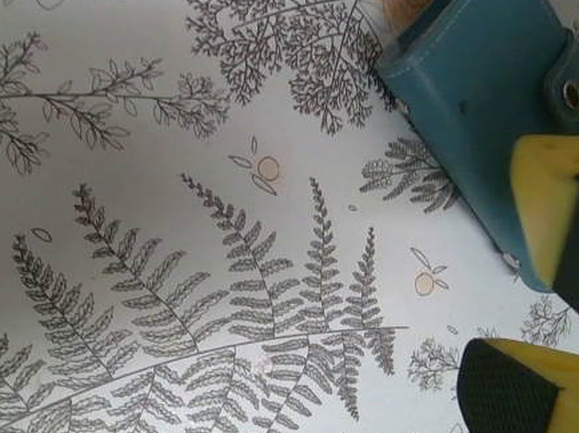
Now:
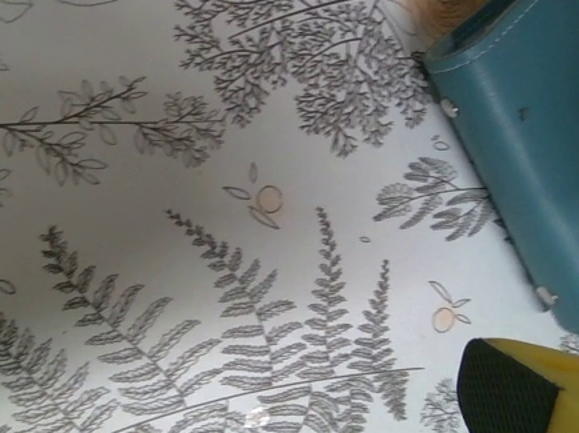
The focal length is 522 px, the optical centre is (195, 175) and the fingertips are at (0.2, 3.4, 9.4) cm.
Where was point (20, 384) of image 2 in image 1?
[54, 323]
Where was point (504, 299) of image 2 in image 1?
[476, 267]
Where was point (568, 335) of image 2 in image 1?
[537, 299]
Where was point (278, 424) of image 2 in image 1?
[280, 372]
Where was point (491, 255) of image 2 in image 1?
[463, 227]
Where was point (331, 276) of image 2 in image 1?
[324, 239]
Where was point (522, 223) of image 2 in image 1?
[478, 202]
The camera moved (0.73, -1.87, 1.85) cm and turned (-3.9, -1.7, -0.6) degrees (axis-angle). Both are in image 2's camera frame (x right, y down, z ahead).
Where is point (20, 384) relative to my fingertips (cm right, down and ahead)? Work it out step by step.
In image 1: (54, 323)
Lens distortion: small
With the camera's turn undone = (54, 323) rotated by (3.9, 1.7, 0.6) degrees = (71, 283)
Shift in y = 283 - 384 = -101 px
Pixels from centre = 283 - 175 = 108 px
Depth = (focal length * move down - pixels from centre * move ahead) / shift = (522 * (-1.87) - 108 * 1.85) / (-101) = (-976.14 - 199.8) / (-101) = -1175.94 / (-101) = 11.6 cm
Right of the camera = (x - centre x) * depth / focal length = (20 - 195) * 11.6 / 522 = -3.9 cm
Down from the camera = (y - centre y) * depth / focal length = (384 - 175) * 11.6 / 522 = 4.6 cm
Offset = (right, down, depth) - fingertips = (-3.9, 4.6, 11.6) - (0.2, 3.4, 9.4) = (-4.1, 1.2, 2.2) cm
Would closing now pinch that exact spot? no
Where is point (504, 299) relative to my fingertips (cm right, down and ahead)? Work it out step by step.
In image 1: (476, 267)
Lens distortion: small
With the camera's turn undone = (476, 267) rotated by (3.9, 1.7, 0.6) degrees = (493, 235)
Shift in y = 235 - 299 = -64 px
Pixels from centre = 235 - 175 = 60 px
Depth = (focal length * move down - pixels from centre * move ahead) / shift = (522 * (-1.87) - 60 * 1.85) / (-64) = (-976.14 - 111) / (-64) = -1087.14 / (-64) = 17.0 cm
Right of the camera ~ 10.2 cm
Down from the camera ~ 4.1 cm
Offset = (right, down, depth) - fingertips = (10.2, 4.1, 17.0) - (0.2, 3.4, 9.4) = (10.0, 0.7, 7.6) cm
Would closing now pinch that exact spot? no
